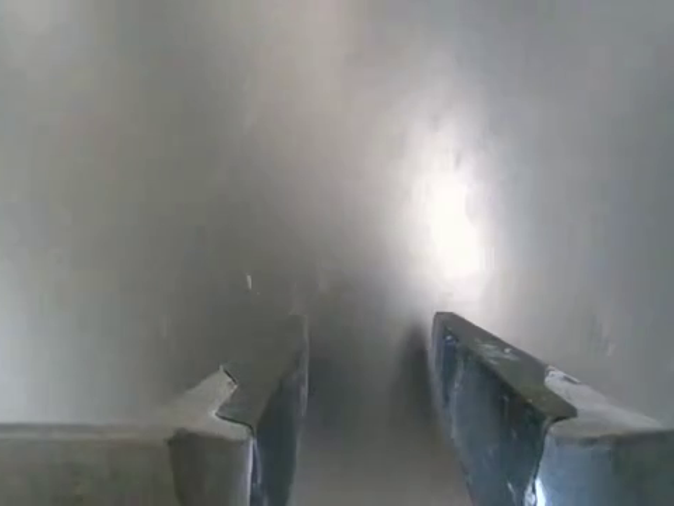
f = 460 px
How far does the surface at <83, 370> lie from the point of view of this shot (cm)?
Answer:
12.5 centimeters
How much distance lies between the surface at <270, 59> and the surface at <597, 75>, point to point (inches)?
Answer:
3.9 inches
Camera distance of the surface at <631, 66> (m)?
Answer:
0.139 meters
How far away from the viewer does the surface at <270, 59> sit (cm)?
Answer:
14.0 centimeters
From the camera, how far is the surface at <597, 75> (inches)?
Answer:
5.4 inches
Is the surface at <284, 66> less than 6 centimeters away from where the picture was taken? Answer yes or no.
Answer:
No
